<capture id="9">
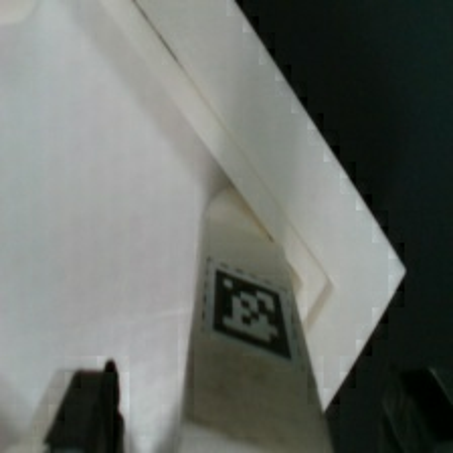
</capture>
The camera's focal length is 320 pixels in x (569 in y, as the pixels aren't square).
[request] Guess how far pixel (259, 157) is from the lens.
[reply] 0.115 m
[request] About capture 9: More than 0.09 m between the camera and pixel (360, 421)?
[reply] yes
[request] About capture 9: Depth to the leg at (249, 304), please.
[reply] 0.091 m
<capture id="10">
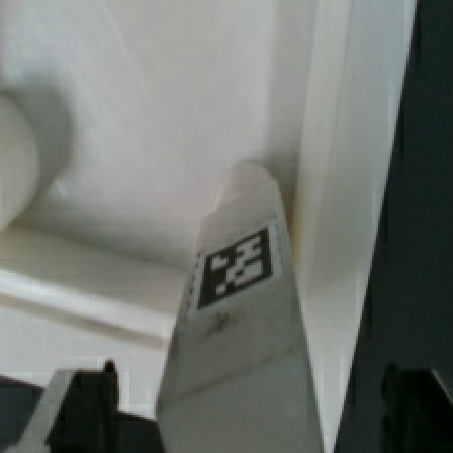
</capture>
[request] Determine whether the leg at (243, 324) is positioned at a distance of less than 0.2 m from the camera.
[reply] yes
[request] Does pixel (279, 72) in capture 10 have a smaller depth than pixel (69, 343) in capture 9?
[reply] yes
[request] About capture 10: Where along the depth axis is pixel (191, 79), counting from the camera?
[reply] 0.139 m
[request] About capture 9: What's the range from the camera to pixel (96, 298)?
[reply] 0.154 m
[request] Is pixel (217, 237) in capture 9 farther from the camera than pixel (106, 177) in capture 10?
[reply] no
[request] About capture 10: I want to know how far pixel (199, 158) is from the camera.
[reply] 0.145 m
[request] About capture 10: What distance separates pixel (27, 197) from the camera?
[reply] 0.146 m
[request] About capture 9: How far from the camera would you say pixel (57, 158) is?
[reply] 0.140 m
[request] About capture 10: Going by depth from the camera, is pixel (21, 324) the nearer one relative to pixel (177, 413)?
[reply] no
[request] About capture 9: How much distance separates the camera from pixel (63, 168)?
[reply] 0.141 m
